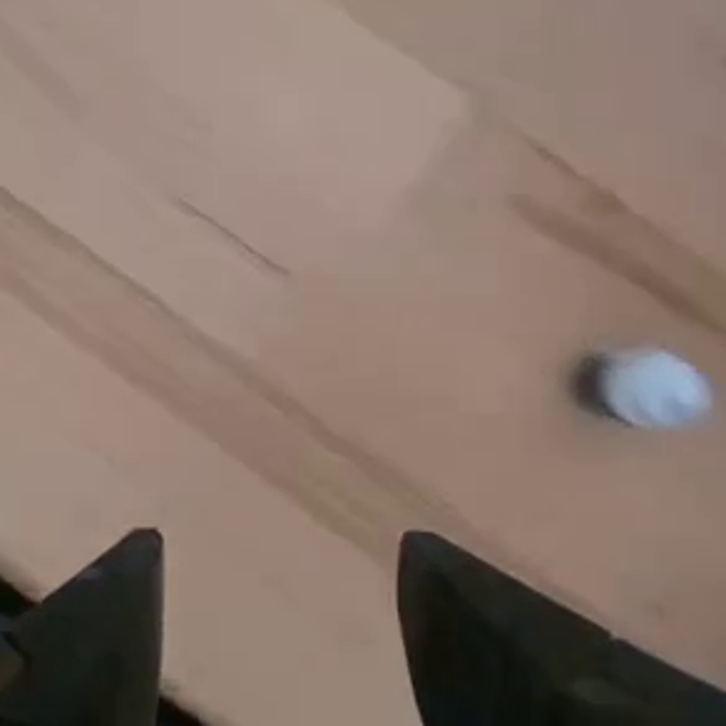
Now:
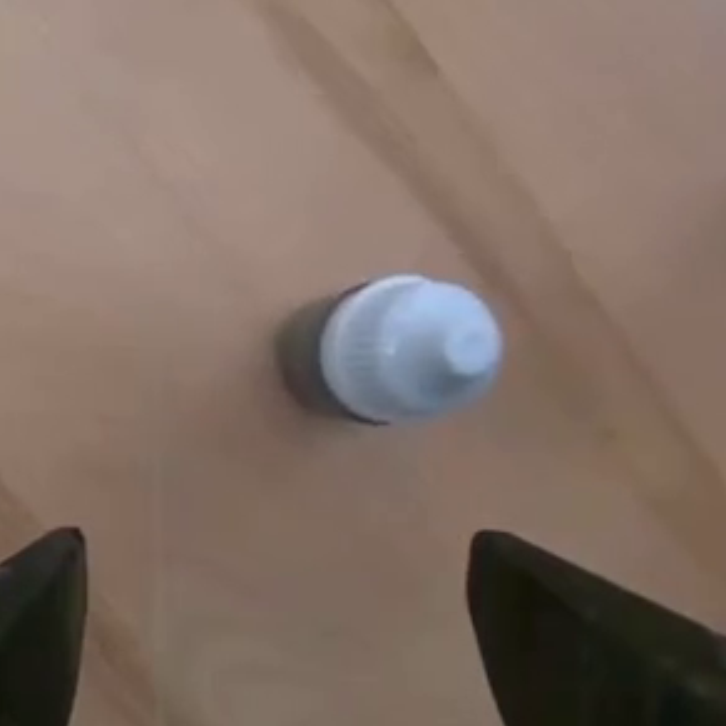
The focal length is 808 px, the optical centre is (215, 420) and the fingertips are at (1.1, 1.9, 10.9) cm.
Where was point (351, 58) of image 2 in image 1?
[575, 218]
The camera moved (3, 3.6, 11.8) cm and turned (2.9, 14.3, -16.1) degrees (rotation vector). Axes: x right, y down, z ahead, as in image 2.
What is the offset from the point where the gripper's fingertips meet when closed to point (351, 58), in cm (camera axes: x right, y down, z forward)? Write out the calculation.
Same point in image 1: (575, 218)
Lens distortion: small
Without the rotation = (575, 218) rotated by (-2.9, -14.3, 16.1) degrees = (385, 346)
Parallax in y = 346 - 58 = 288 px
Pixels from centre = 346 - 420 = -74 px
Depth = (focal length × move down - pixels from centre × move ahead) / parallax = (808 × 3.6 - (-74) × 11.8) / 288 = (2908.8 - (-873.2)) / 288 = 3782 / 288 = 13.1 cm
Right of the camera = (x - centre x) × depth / focal length = (351 - 215) × 13.1 / 808 = 2.2 cm
Down from the camera = (y - centre y) × depth / focal length = (58 - 420) × 13.1 / 808 = -5.9 cm
From the fingertips = (right, down, depth) - fingertips = (2.2, -5.9, 13.1) - (1.1, 1.9, 10.9) = (1.1, -7.8, 2.2) cm
If I closed now, would that point be between the fingertips? no
